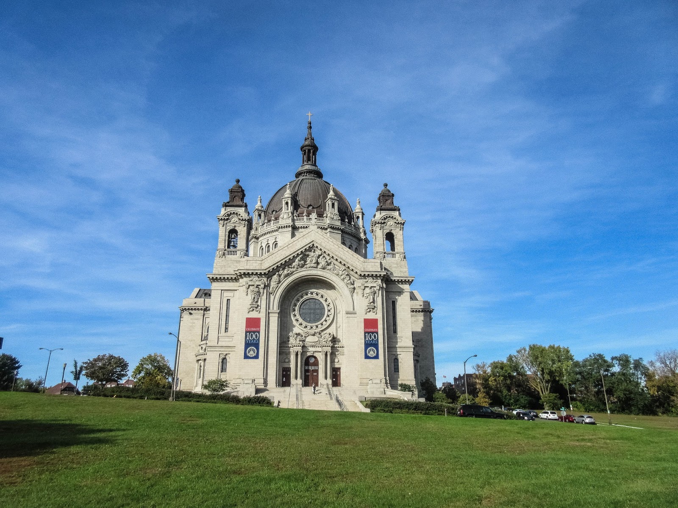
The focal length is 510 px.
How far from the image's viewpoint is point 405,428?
27484 millimetres

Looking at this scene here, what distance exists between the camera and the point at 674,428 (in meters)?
43.9

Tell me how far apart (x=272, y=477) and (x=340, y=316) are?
144ft

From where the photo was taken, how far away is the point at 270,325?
56.2 m

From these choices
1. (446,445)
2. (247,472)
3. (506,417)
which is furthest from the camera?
(506,417)

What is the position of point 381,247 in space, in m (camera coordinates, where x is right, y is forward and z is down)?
(5.38, 65.50, -0.89)

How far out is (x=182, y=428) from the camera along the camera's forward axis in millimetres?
23438

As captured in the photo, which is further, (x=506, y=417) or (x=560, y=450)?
(x=506, y=417)

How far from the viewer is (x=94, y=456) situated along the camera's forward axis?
54.4 ft

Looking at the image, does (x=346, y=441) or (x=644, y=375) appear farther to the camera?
(x=644, y=375)

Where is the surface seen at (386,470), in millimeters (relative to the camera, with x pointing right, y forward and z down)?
(1535, 16688, 7030)

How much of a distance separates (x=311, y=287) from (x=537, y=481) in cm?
4524

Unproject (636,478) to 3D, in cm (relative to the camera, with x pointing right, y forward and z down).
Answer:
(955, 1647, 721)

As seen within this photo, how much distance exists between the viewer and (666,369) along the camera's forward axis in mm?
76062

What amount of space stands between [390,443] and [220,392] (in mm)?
31396

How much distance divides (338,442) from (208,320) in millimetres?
49319

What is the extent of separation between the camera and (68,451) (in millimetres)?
17141

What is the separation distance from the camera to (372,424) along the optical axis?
28875 mm

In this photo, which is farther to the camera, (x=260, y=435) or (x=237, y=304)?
(x=237, y=304)

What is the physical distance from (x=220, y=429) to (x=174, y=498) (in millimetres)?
11042

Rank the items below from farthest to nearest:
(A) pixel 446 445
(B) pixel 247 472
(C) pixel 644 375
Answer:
1. (C) pixel 644 375
2. (A) pixel 446 445
3. (B) pixel 247 472

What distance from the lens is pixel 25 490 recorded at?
12820 millimetres

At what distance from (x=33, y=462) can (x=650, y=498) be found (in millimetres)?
17718
